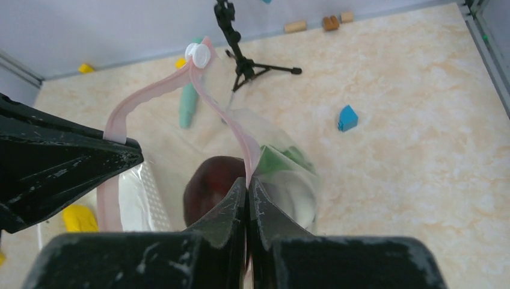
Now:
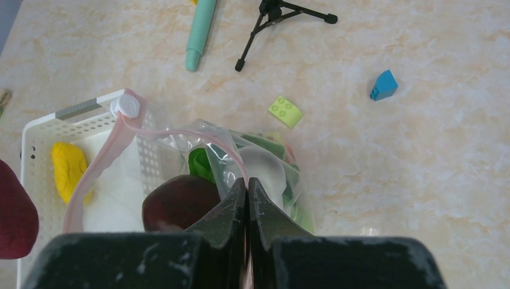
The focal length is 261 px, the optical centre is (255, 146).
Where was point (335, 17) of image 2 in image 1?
[300, 69]
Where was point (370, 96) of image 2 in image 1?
[338, 129]
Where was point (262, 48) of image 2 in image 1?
[243, 101]
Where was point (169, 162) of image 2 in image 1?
[171, 210]
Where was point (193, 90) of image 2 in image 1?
[188, 144]
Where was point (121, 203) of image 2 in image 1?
hidden
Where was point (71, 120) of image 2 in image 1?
hidden
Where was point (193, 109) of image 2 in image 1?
[189, 160]
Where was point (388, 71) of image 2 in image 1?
[348, 106]
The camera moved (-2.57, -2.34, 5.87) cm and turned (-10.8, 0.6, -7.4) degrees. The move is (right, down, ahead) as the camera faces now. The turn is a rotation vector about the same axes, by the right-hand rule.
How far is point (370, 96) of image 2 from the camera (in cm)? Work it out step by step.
Same point in image 1: (338, 129)
Lens distortion: small
Without the rotation = (338, 129) rotated by (10.8, -0.6, 7.4) degrees = (342, 90)
Disparity in x = 342 - 370 = -28 px
Pixels from centre = 342 - 255 = 87 px
Depth = (focal length * move right - pixels from centre * move ahead) / disparity = (261 * (-2.57) - 87 * 5.87) / (-28) = (-670.77 - 510.69) / (-28) = -1181.46 / (-28) = 42.2 cm
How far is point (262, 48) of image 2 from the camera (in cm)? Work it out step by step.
Same point in image 1: (243, 101)
Lens distortion: small
Without the rotation = (243, 101) rotated by (10.8, -0.6, 7.4) degrees = (249, 47)
Disparity in x = 249 - 262 = -13 px
Pixels from centre = 249 - 255 = -6 px
Depth = (focal length * move right - pixels from centre * move ahead) / disparity = (261 * (-2.57) - (-6) * 5.87) / (-13) = (-670.77 - (-35.22)) / (-13) = -635.55 / (-13) = 48.9 cm
